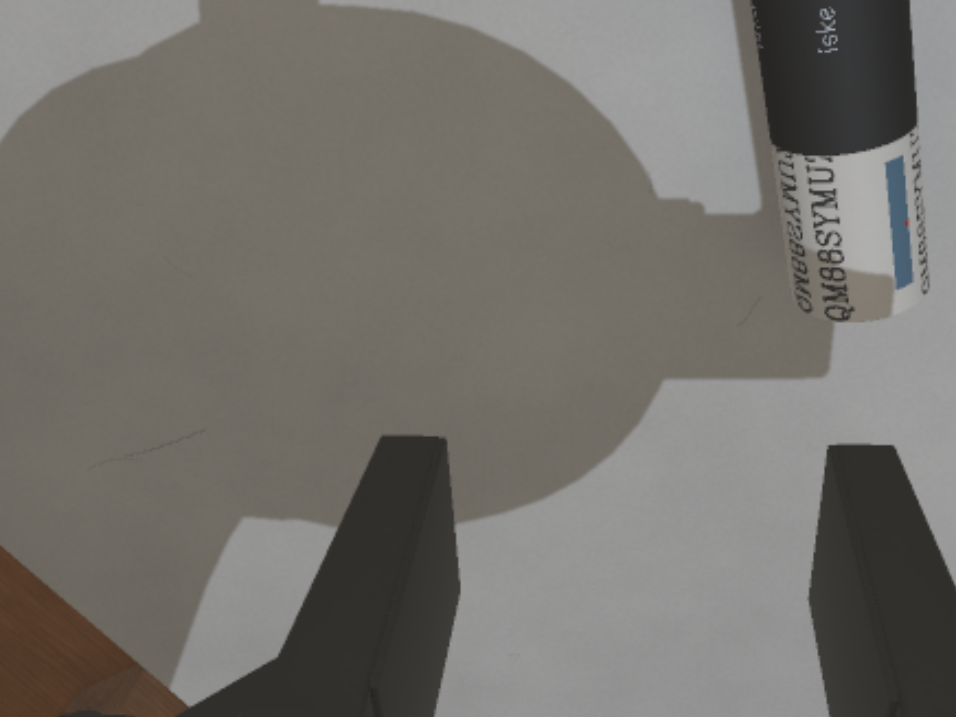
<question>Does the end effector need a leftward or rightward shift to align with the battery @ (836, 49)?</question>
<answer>My answer: right.</answer>
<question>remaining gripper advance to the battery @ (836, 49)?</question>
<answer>4.1 cm forward.</answer>
